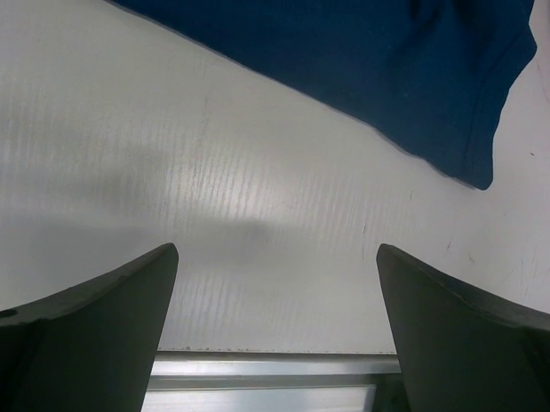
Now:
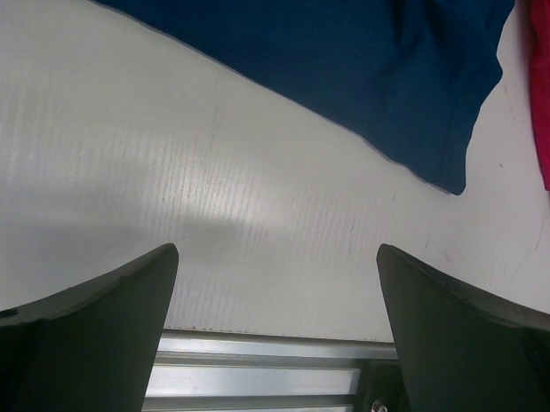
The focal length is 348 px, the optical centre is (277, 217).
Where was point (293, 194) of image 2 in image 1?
[297, 194]
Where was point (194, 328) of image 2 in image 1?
[188, 348]
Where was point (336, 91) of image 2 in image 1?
[344, 75]
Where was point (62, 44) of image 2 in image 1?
[21, 30]
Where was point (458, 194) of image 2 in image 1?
[485, 188]
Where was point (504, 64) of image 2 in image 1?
[538, 37]
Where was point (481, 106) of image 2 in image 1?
[510, 88]
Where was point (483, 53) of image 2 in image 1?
[515, 25]
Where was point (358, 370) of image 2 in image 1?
[374, 387]
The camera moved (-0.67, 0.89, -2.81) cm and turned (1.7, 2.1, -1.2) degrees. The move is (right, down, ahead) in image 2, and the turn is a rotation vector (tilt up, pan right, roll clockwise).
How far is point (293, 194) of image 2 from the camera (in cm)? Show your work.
In image 1: (297, 194)
Lens distortion: small
Without the rotation = (297, 194) rotated by (-1.7, -2.1, 1.2) degrees = (285, 205)
Shift in y = 205 − 194 = 11 px
Pixels from centre = 205 − 217 = -12 px
Depth = (focal length × move down − pixels from centre × move ahead) ÷ shift = (348 × 0.89 − (-12) × (-2.81)) ÷ 11 = (309.72 − 33.72) ÷ 11 = 276 ÷ 11 = 25.1 cm
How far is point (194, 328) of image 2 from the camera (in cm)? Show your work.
In image 1: (188, 348)
Lens distortion: small
Without the rotation = (188, 348) rotated by (-1.7, -2.1, 1.2) degrees = (170, 359)
Shift in y = 359 − 328 = 31 px
Pixels from centre = 359 − 217 = 142 px
Depth = (focal length × move down − pixels from centre × move ahead) ÷ shift = (348 × 0.89 − 142 × (-2.81)) ÷ 31 = (309.72 − (-399.02)) ÷ 31 = 708.74 ÷ 31 = 22.9 cm
